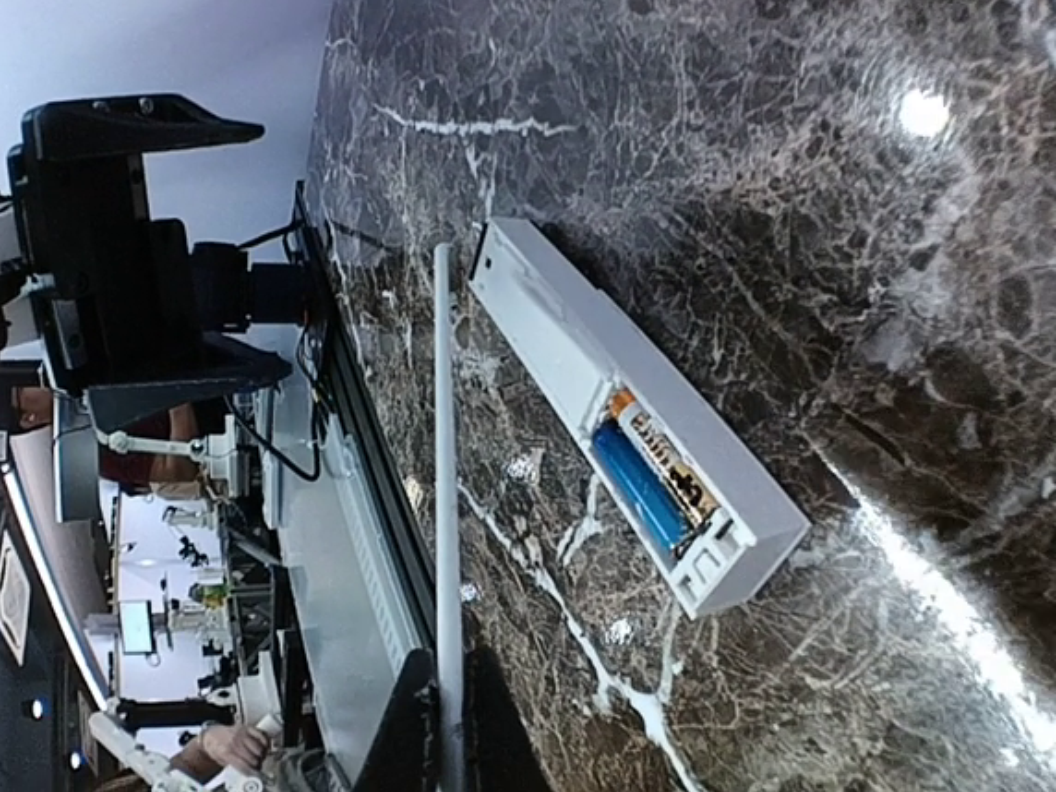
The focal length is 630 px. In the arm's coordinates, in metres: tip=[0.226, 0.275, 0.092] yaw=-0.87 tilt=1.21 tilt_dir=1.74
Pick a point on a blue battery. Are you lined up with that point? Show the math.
Blue battery: pixel (623, 462)
Spot straight below the gripper: (766, 587)
Offset right in the image: about -0.037 m
Offset up in the image: about 0.026 m
Image right, in the arm's axes = (cos(yaw), sin(yaw)) = (cos(-0.87), sin(-0.87)) = (0.645, -0.764)
Image up, in the arm's axes = (-sin(yaw), cos(yaw)) = (0.764, 0.645)
Move = offset right * image right + offset up * image up = -0.037 * (0.645, -0.764) + 0.026 * (0.764, 0.645) = (-0.004, 0.045) m
Target = tip + move = (0.226, 0.275) + (-0.004, 0.045) = (0.222, 0.320) m
Length of the move = sqrt((-0.004)^2 + 0.045^2) = 0.045 m
Lined up (within 0.02 m)? 0.045 >= 0.02, so no
